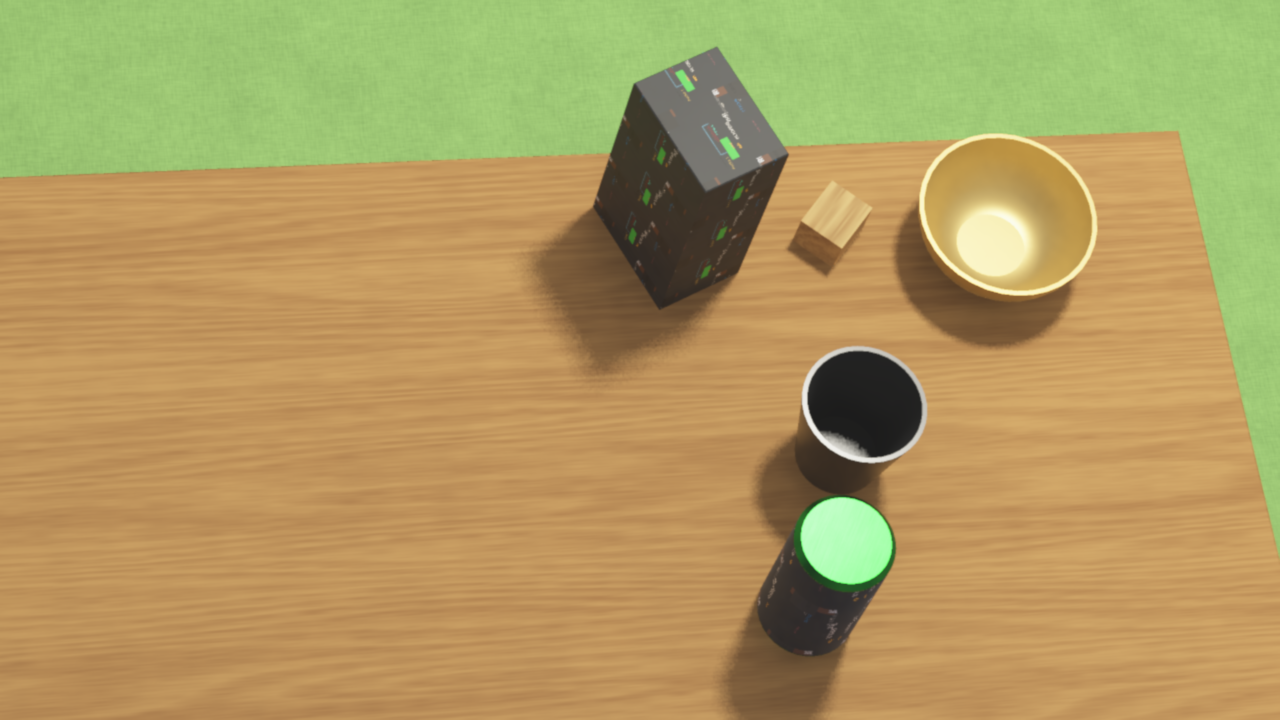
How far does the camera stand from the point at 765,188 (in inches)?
85.19

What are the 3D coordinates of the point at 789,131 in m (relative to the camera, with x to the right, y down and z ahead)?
(0.148, -0.226, 3.265)

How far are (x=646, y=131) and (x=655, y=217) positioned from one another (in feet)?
0.23

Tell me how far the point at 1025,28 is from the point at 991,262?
1.09m

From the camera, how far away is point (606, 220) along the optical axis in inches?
89.50

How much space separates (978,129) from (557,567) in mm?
1262

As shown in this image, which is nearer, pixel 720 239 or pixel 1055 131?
pixel 720 239

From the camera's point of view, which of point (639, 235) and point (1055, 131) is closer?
point (639, 235)

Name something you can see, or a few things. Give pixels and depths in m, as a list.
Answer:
- box (689, 177): 2.121 m
- block (832, 223): 2.279 m

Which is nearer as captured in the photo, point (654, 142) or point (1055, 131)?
point (654, 142)

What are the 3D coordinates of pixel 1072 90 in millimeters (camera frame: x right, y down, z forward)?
(438, -273, 3344)

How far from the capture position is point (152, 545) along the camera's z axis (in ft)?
6.96

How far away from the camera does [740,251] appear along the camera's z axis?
224.5 cm

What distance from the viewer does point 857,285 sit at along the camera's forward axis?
90.32 inches

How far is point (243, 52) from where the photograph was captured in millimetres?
3198

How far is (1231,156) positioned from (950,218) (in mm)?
1092

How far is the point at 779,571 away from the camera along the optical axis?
2.11 meters

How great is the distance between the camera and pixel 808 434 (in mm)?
2161
